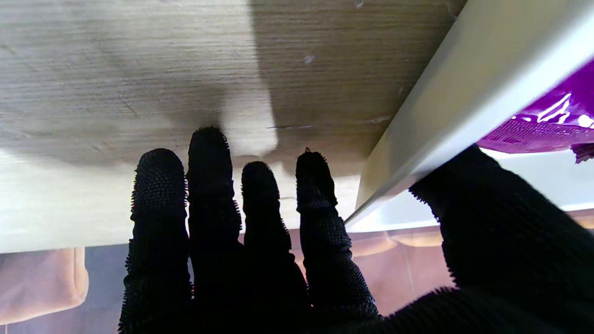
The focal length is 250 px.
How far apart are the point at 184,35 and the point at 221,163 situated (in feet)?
0.16

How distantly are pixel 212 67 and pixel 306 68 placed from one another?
0.03m

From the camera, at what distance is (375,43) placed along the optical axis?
7.6 cm

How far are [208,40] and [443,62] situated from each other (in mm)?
67

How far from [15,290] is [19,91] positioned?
0.56 meters

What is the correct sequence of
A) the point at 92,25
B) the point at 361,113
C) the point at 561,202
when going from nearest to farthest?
the point at 92,25 < the point at 361,113 < the point at 561,202

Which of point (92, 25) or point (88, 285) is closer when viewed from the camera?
point (92, 25)

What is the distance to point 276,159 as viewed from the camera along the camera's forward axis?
0.484 ft

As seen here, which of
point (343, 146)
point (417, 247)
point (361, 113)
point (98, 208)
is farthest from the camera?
point (417, 247)

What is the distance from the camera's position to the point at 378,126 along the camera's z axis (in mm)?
123

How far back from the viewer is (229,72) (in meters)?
0.08

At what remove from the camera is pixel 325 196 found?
0.10 meters

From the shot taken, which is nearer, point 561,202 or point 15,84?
point 15,84

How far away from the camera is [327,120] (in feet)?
0.37

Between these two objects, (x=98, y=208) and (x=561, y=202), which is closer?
(x=561, y=202)

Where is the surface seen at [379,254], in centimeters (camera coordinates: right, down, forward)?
(24.1, 22.6, 66.7)

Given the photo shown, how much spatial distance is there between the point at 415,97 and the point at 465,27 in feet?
0.09

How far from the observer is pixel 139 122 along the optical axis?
4.07 inches

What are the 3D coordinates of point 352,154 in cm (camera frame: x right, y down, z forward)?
(3.8, -0.8, 14.9)

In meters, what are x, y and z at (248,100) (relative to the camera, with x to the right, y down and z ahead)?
(-0.015, -0.026, 0.096)

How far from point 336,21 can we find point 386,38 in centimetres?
1.7

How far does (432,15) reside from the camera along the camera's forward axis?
6.8 centimetres

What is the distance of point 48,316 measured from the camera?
1.362 feet
